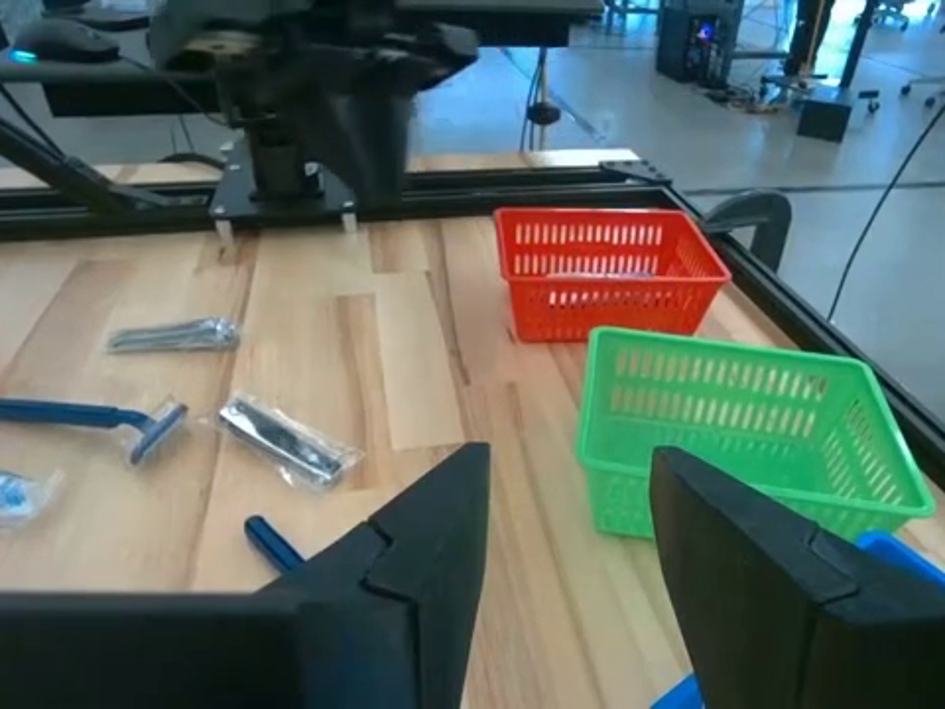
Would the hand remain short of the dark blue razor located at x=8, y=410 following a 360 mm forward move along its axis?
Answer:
No
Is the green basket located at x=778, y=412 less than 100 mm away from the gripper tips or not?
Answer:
No
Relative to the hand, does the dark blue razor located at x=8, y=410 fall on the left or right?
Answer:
Aligning the TCP with the dark blue razor located at x=8, y=410 requires a shift to the left.
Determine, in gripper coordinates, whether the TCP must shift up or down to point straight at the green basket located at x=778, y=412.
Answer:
In the gripper's frame, the vertical direction toward the green basket located at x=778, y=412 is down.
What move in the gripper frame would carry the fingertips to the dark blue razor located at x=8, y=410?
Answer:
In the end effector's own frame, reaching the dark blue razor located at x=8, y=410 takes a move of 297 mm left, 95 mm down and 223 mm forward.
